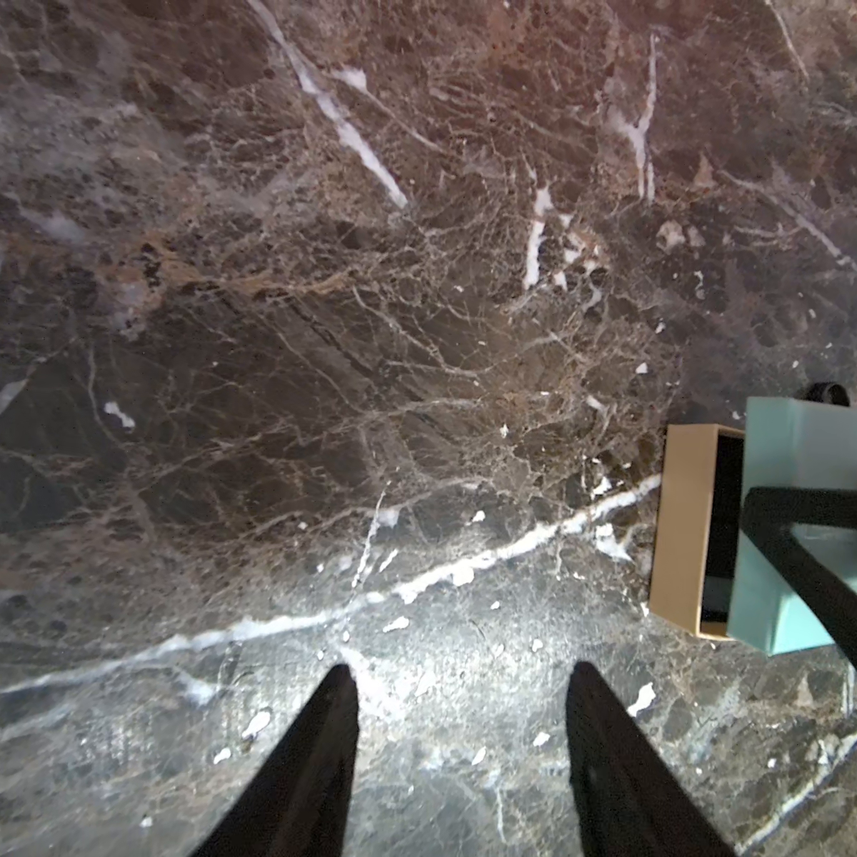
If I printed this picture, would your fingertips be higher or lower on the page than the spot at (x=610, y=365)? lower
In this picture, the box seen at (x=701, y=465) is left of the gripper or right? right
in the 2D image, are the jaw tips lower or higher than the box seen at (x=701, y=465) lower
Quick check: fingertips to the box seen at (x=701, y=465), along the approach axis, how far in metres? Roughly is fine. 0.10 m
